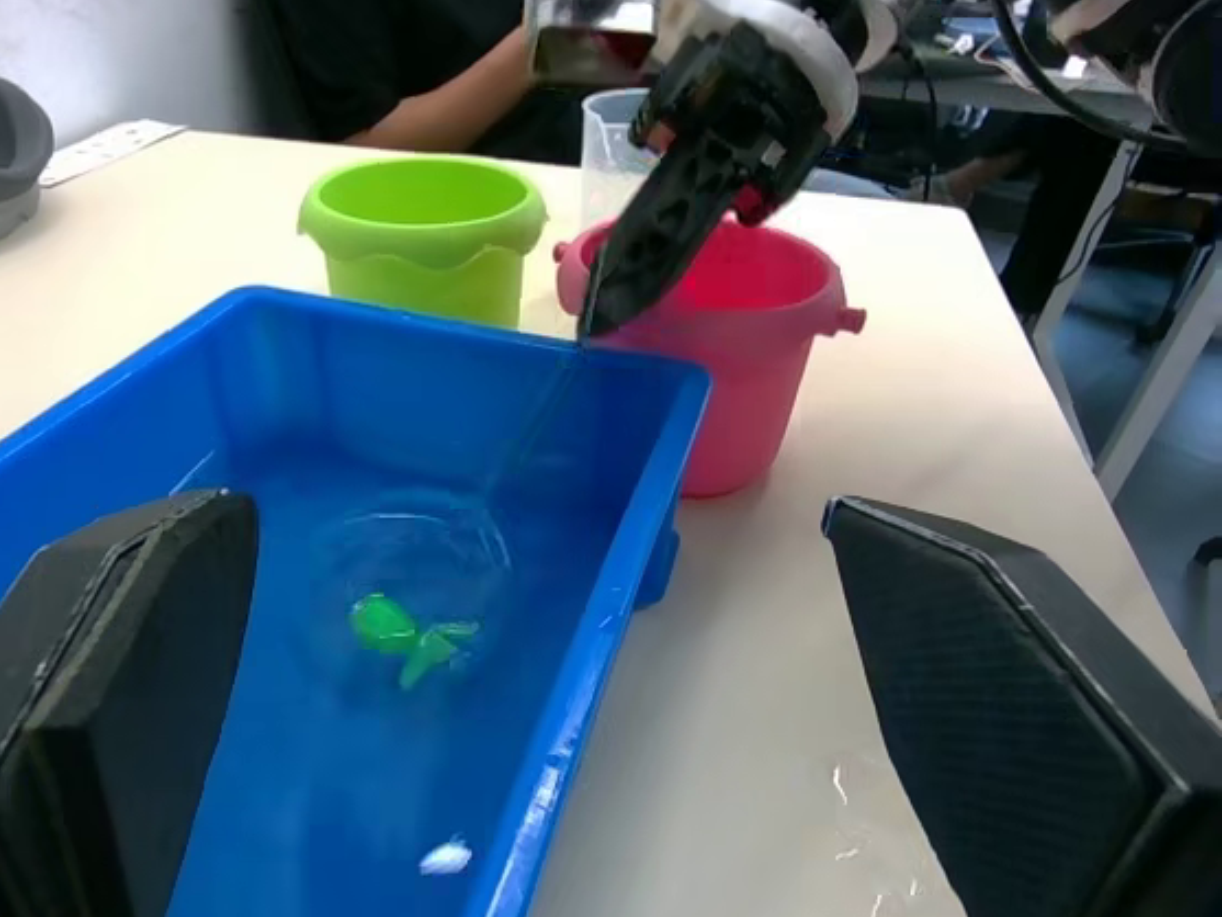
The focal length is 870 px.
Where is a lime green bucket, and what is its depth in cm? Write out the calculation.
Location: (391, 255)
Opposite edges: (301, 208), (529, 251)
Apparent size = √((529 − 301)² + (251 − 208)²) = 232 px
Actual size ≈ 10.1 cm
Depth = focal length × actual size / apparent size = 870 × 10.1 / 232 = 37.9 cm
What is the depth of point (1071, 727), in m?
0.061
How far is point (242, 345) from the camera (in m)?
0.328
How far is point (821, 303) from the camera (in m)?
0.281
